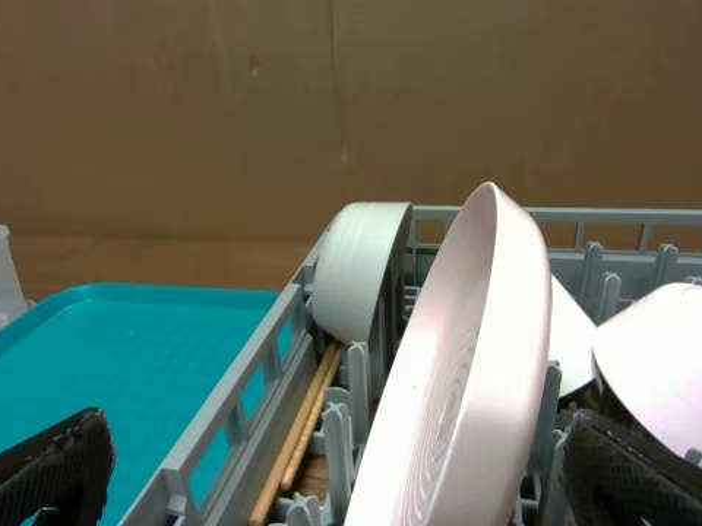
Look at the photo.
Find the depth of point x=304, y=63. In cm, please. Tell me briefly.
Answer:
That's 55.3 cm.
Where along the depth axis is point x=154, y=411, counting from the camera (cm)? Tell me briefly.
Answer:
36.4 cm from the camera.
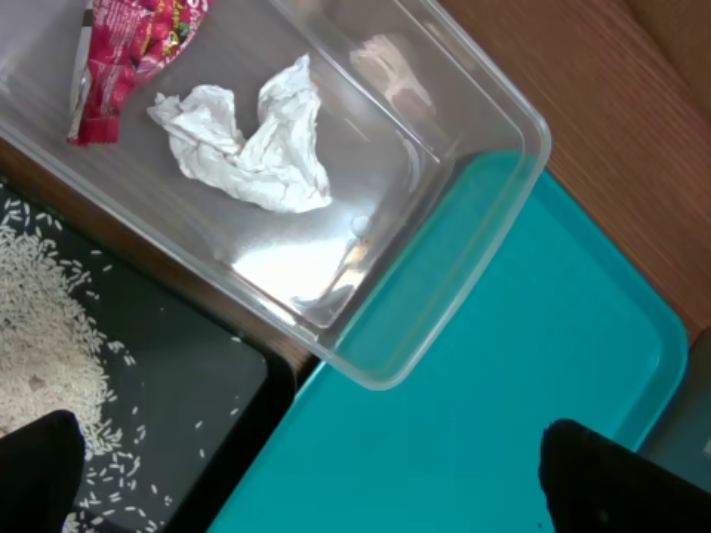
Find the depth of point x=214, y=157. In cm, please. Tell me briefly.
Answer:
That's 28.1 cm.
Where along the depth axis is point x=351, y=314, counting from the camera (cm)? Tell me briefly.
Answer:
35.2 cm from the camera.
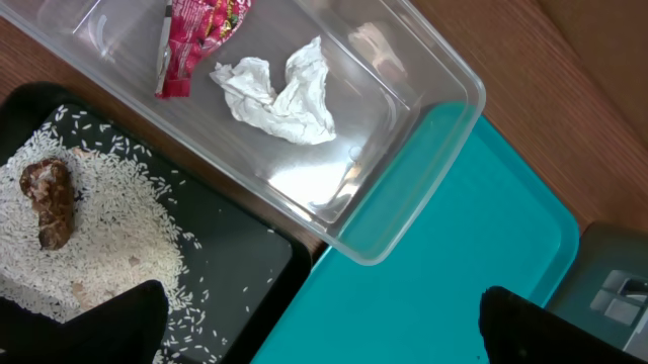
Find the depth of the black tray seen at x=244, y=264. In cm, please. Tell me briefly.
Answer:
That's 32.8 cm.
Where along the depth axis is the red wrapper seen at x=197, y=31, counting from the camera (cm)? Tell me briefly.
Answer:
27.5 cm from the camera.
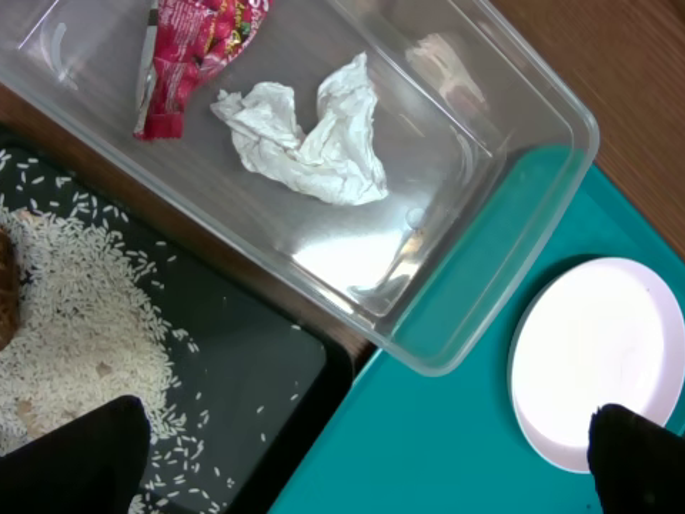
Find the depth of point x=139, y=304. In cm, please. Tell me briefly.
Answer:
That's 31.0 cm.
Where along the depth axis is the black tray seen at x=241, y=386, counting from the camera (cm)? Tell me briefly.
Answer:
33.0 cm from the camera.
